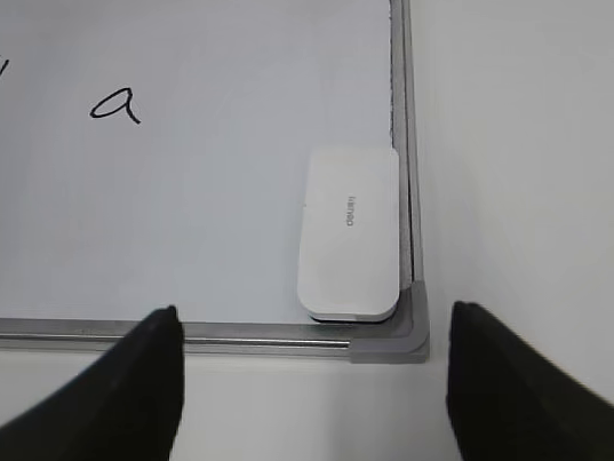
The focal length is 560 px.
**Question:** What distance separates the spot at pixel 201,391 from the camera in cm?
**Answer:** 34.1

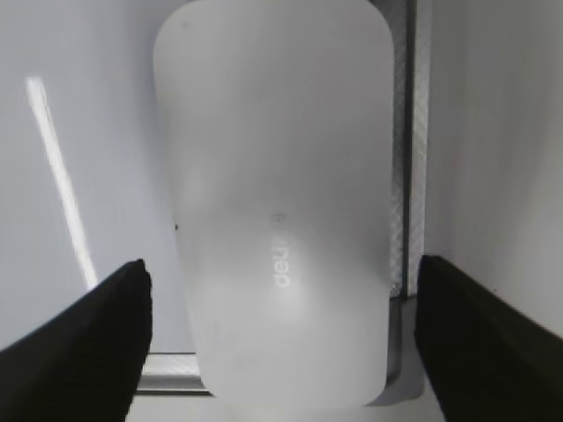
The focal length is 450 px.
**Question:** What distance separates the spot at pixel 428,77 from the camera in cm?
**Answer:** 14.3

